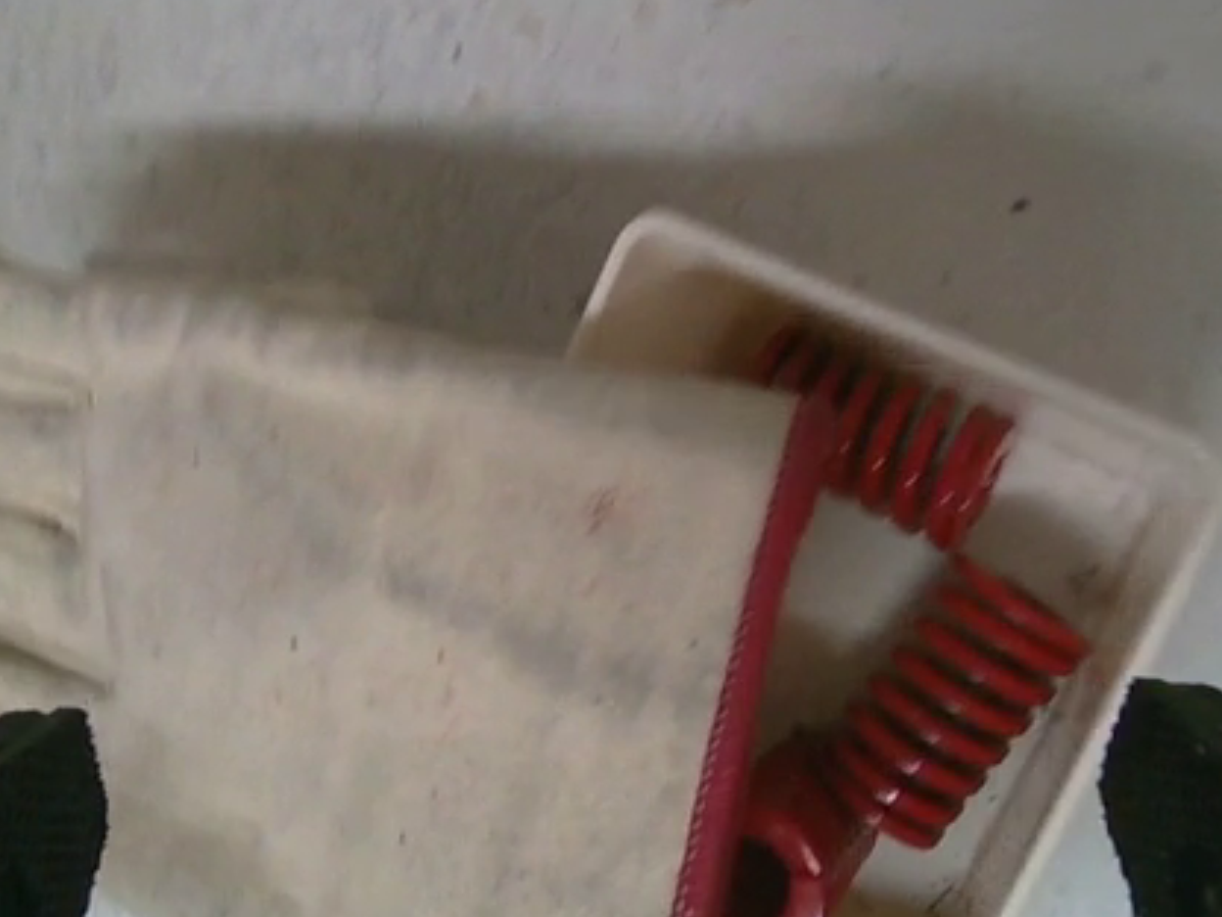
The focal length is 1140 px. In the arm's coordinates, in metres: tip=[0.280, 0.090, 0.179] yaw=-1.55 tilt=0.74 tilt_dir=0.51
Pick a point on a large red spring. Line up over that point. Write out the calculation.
Large red spring: at (985, 651)
Going straight down, the gripper lands at: (894, 636)
Offset right in the image: about 0.019 m
Offset up in the image: about -0.002 m
Image right, in the arm's axes = (cos(yaw), sin(yaw)) = (cos(-1.55), sin(-1.55)) = (0.021, -1.000)
Image up, in the arm's axes = (-sin(yaw), cos(yaw)) = (1.000, 0.021)
Move = offset right * image right + offset up * image up = 0.019 * (0.021, -1.000) + (-0.002) * (1.000, 0.021) = (-0.002, -0.019) m
Goal = tip + move = (0.280, 0.090) + (-0.002, -0.019) = (0.278, 0.071) m
Length of the move = sqrt((-0.002)^2 + (-0.019)^2) = 0.019 m
Lined up before moving (within 0.02 m)? 0.019 < 0.02, so yes
